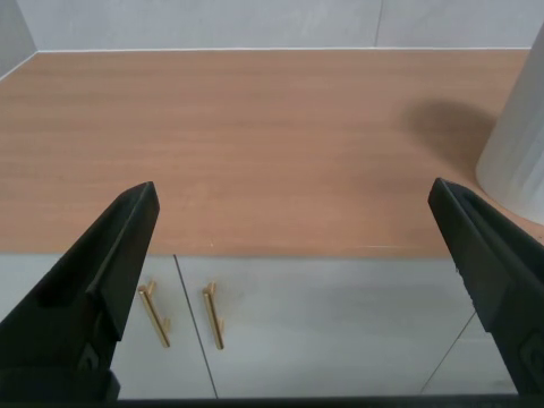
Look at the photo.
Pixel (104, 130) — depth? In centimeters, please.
58.7 centimeters

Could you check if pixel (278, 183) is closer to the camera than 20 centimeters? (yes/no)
no

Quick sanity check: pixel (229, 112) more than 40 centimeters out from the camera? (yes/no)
yes

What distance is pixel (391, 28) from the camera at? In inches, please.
32.7 inches

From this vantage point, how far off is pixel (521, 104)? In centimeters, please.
40.5 centimeters

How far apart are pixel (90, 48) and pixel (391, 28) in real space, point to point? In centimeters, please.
70.2 centimeters

